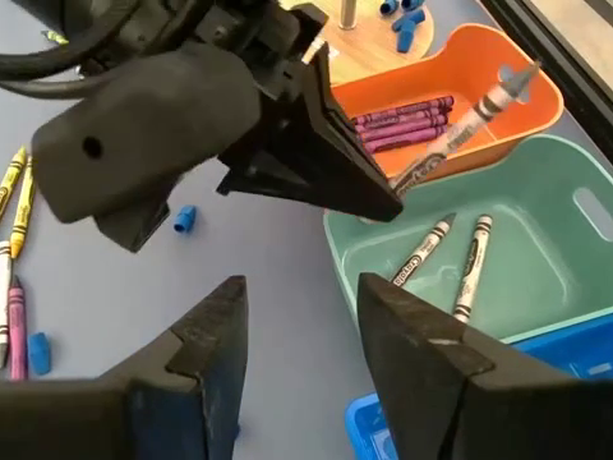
With x growing to the right, is centre_x minus the green tray at (565, 276)'s x greater than zero?
A) yes
B) no
B) no
With the least rotation, the arm should get the orange tray at (460, 72) off the edge of the image. Should the camera yaw left or right?
A) left
B) right
A) left
Would cropping away the right half of the photo leave the part of the green tray at (565, 276) in it?
A) yes
B) no
B) no
